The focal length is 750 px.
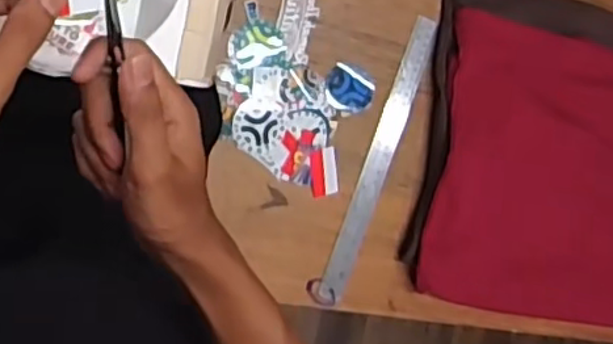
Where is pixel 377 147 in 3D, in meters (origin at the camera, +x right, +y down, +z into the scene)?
(0.078, -0.028, 0.842)

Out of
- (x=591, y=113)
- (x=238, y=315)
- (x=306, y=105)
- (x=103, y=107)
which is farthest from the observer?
(x=591, y=113)

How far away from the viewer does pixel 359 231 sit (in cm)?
84.0

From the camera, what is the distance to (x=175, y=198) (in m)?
0.416

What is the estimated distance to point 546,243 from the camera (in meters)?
0.928

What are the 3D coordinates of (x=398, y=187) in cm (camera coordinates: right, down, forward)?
(10.4, 1.6, 86.2)

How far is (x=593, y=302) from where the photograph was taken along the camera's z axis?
968mm

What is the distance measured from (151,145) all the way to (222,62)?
382mm

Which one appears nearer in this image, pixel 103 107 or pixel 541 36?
pixel 103 107

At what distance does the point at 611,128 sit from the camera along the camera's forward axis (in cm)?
91.6

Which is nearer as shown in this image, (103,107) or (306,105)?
(103,107)

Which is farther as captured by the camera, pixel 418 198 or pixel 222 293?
pixel 418 198

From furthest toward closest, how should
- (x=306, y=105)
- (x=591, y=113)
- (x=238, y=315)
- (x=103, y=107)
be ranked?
(x=591, y=113) → (x=306, y=105) → (x=238, y=315) → (x=103, y=107)

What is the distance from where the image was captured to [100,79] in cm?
41.1

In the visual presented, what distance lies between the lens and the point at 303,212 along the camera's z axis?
821 millimetres

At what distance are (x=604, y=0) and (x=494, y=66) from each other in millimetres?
215

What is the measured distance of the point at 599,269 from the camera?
96.9cm

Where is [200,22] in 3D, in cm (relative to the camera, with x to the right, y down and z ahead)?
(-8.6, -12.1, 59.4)

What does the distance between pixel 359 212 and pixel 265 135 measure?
0.455ft

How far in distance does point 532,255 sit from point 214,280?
57.6 cm

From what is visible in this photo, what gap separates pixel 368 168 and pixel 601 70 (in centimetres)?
30.9

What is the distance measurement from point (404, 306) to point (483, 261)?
108mm

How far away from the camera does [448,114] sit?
825mm
